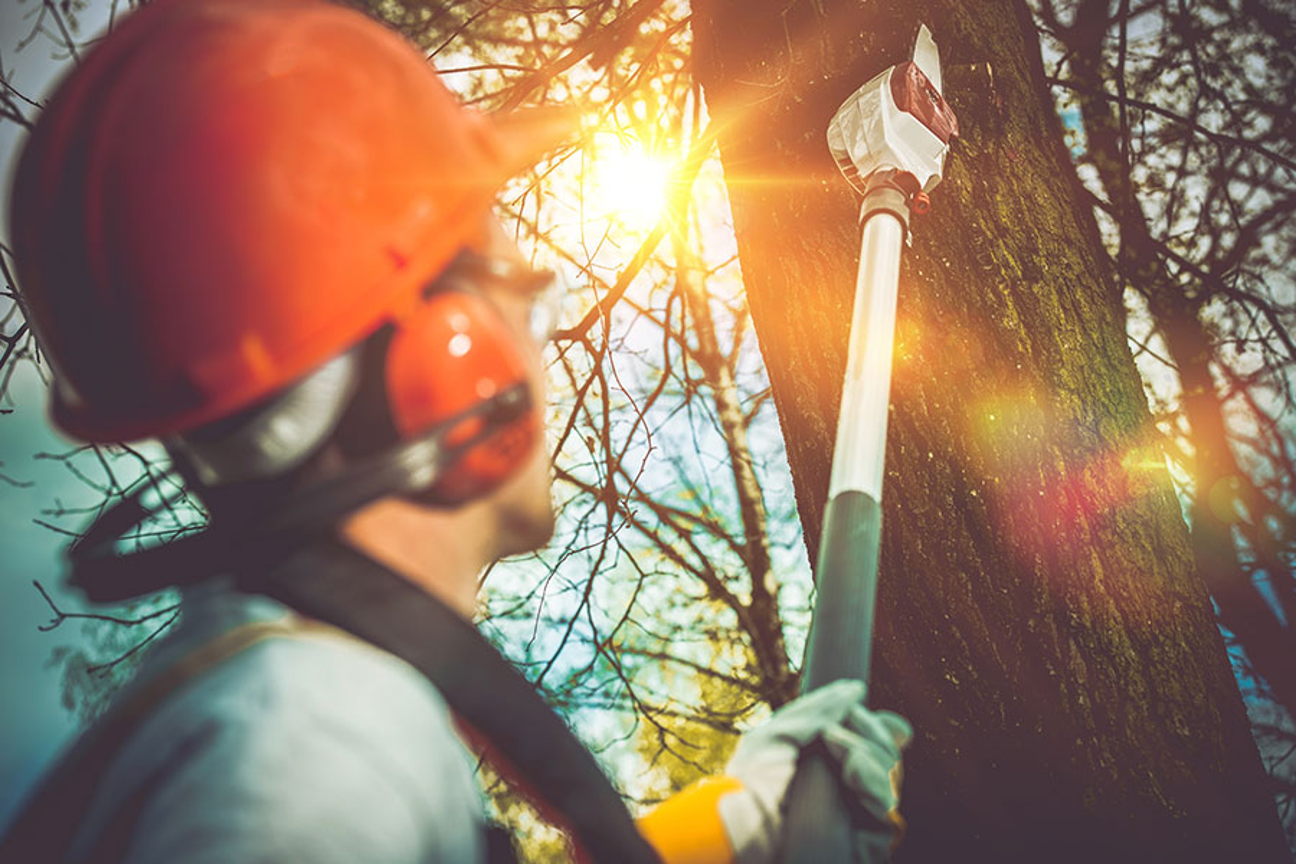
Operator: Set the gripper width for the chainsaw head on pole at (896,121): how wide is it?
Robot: 16.0 centimeters
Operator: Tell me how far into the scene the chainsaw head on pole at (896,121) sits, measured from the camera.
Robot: 128.8 centimeters
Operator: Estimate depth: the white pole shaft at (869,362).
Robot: 117.9 centimeters
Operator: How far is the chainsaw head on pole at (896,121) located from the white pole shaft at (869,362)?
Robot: 37.6 centimeters
